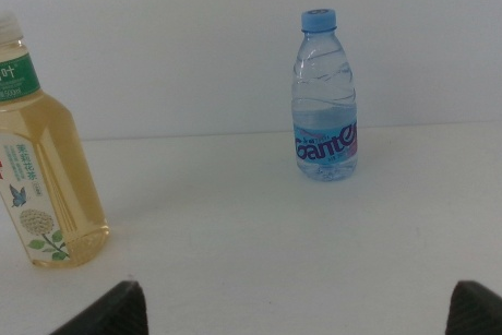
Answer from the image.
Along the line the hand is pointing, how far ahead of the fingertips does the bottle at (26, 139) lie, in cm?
About 24.9 centimeters.

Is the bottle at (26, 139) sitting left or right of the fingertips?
Left.

